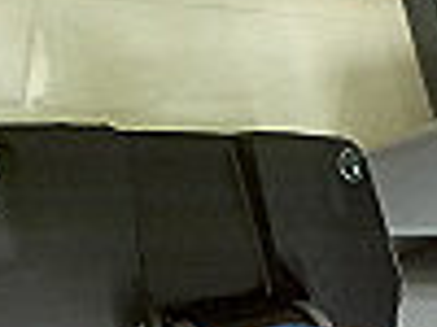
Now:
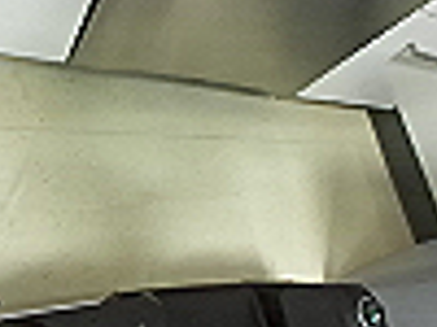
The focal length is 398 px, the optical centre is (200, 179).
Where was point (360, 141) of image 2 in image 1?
[386, 18]
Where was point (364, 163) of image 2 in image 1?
[388, 42]
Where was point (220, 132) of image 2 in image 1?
[221, 2]
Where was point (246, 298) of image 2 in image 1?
[222, 145]
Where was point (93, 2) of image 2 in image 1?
out of view
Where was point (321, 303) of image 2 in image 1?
[298, 150]
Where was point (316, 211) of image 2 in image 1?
[326, 90]
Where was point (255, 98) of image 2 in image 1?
out of view
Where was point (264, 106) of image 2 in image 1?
out of view
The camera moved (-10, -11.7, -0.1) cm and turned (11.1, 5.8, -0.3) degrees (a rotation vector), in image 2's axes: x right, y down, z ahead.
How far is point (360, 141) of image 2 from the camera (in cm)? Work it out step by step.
In image 1: (386, 18)
Lens distortion: small
Corrected for the turn = (386, 18) rotated by (-11.1, -5.8, 0.3) degrees = (331, 107)
Parallax in y = 107 - 141 = -34 px
Pixels from centre = 107 - 179 = -72 px
Depth = (focal length * move down - pixels from centre * move ahead) / parallax = (398 * (-11.7) - (-72) * (-0.1)) / (-34) = (-4656.6 - 7.2) / (-34) = -4663.8 / (-34) = 137.2 cm
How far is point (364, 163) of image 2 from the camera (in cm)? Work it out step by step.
In image 1: (388, 42)
Lens distortion: small
Corrected for the turn = (388, 42) rotated by (-11.1, -5.8, 0.3) degrees = (334, 128)
Parallax in y = 128 - 163 = -35 px
Pixels from centre = 128 - 179 = -51 px
Depth = (focal length * move down - pixels from centre * move ahead) / parallax = (398 * (-11.7) - (-51) * (-0.1)) / (-35) = (-4656.6 - 5.1) / (-35) = -4661.7 / (-35) = 133.2 cm
